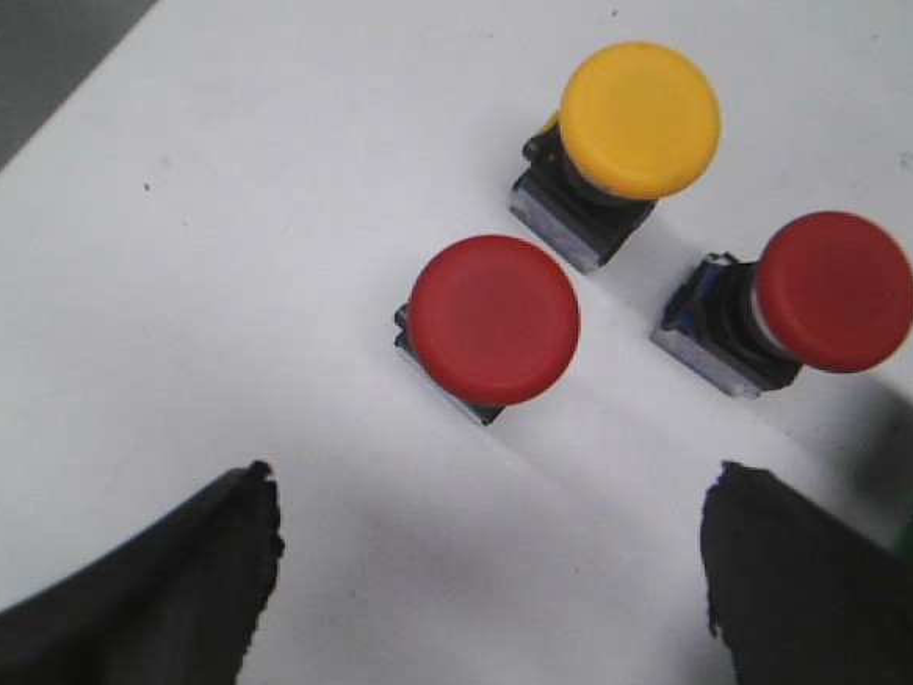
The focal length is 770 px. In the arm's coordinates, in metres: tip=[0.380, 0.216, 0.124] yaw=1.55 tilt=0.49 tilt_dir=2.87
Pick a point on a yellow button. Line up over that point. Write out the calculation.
Yellow button: pixel (641, 110)
Spot straight below the gripper: (428, 496)
Offset right in the image ≈ 0.040 m
Offset up in the image ≈ 0.095 m
Image right, in the arm's axes = (cos(yaw), sin(yaw)) = (cos(1.55), sin(1.55)) = (0.021, 1.000)
Image up, in the arm's axes = (-sin(yaw), cos(yaw)) = (-1.000, 0.021)
Move = offset right × image right + offset up × image up = 0.040 × (0.021, 1.000) + 0.095 × (-1.000, 0.021) = (-0.094, 0.042) m
Target = tip + move = (0.380, 0.216) + (-0.094, 0.042) = (0.286, 0.258) m
Length of the move = √((-0.094)² + 0.042²) = 0.103 m
Lined up before moving (within 0.02 m)? 0.103 ≥ 0.02, so no
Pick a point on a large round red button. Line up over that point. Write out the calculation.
Large round red button: pixel (490, 312)
Spot straight below the gripper: (428, 496)
Offset right in the image ≈ 0.006 m
Offset up in the image ≈ 0.045 m
Image right, in the arm's axes = (cos(yaw), sin(yaw)) = (cos(1.55), sin(1.55)) = (0.021, 1.000)
Image up, in the arm's axes = (-sin(yaw), cos(yaw)) = (-1.000, 0.021)
Move = offset right × image right + offset up × image up = 0.006 × (0.021, 1.000) + 0.045 × (-1.000, 0.021) = (-0.045, 0.007) m
Target = tip + move = (0.380, 0.216) + (-0.045, 0.007) = (0.335, 0.223) m
Length of the move = √((-0.045)² + 0.007²) = 0.046 m
Lined up before moving (within 0.02 m)? 0.046 ≥ 0.02, so no
